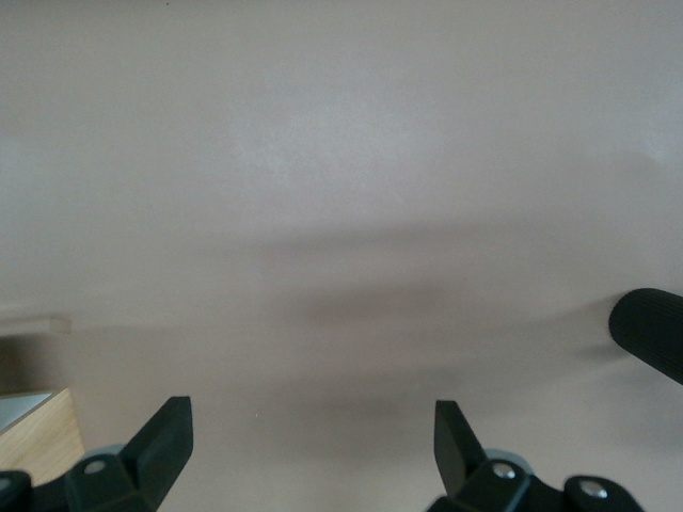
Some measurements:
Distance of pixel (439,371) from the lens? 58.8cm.
Which one is farther, camera-wise: pixel (473,490) or pixel (403,104)? Pixel (403,104).
How far is pixel (440,289) from where the picture was taken? 56.7cm.
What depth does the camera see pixel (322,402) at? 59.5cm.
How much distance separates the camera from pixel (35,111)? 52.4cm.
what is distance of pixel (224,136) to the camera 53.0cm.
